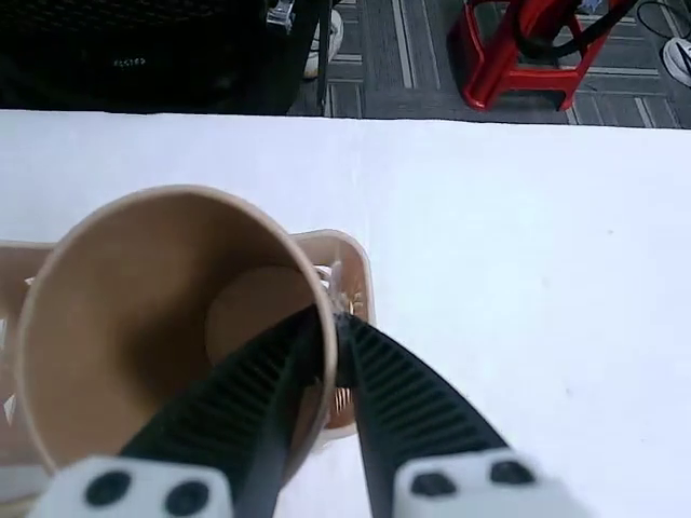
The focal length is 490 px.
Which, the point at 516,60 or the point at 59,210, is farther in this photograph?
the point at 516,60

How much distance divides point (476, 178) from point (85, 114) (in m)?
0.312

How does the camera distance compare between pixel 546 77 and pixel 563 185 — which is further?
pixel 546 77

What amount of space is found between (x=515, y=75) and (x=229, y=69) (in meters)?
0.854

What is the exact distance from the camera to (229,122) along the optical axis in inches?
15.45

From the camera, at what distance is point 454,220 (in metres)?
0.373

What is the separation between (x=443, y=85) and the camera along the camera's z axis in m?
1.383

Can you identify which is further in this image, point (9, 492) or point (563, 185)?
point (563, 185)

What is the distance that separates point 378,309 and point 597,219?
0.193m

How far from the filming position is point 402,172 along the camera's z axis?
0.387 meters

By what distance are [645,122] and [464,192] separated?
1389 millimetres

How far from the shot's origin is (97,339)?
150 mm

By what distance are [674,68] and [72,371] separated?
194.4 cm

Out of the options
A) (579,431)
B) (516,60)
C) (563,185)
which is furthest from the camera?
(516,60)

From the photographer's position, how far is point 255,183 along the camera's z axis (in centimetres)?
37.0

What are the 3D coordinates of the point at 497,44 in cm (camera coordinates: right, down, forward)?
(35.9, -53.7, 122.1)

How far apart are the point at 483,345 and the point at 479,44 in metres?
1.186

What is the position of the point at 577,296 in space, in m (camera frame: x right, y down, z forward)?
(0.163, 0.027, 0.356)

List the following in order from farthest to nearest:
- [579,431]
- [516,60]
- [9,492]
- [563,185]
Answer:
[516,60] → [563,185] → [579,431] → [9,492]

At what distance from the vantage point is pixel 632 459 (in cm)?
31.2

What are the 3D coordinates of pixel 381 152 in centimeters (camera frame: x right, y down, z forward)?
(2.3, -8.6, 39.3)

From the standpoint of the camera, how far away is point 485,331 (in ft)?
1.110

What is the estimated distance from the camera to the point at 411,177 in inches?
15.18
